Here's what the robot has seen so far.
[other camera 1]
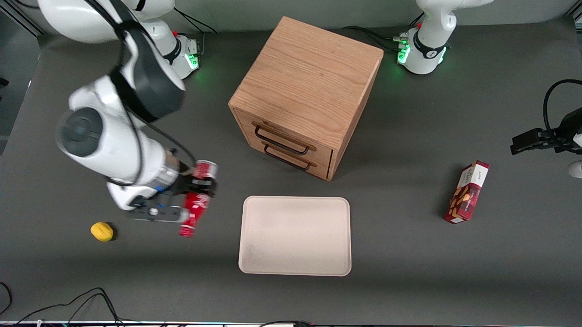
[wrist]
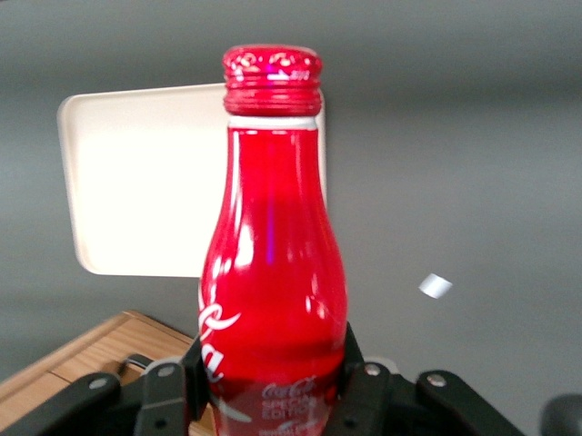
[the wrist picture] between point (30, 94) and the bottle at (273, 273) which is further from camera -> The farther one is point (30, 94).
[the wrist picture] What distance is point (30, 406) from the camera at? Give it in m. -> Close to 0.370 meters.
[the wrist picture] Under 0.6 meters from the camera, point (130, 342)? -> yes
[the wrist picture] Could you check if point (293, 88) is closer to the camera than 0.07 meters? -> no
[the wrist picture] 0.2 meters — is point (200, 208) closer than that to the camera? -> no
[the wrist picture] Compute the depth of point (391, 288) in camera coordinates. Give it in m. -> Somewhere near 0.468 meters.
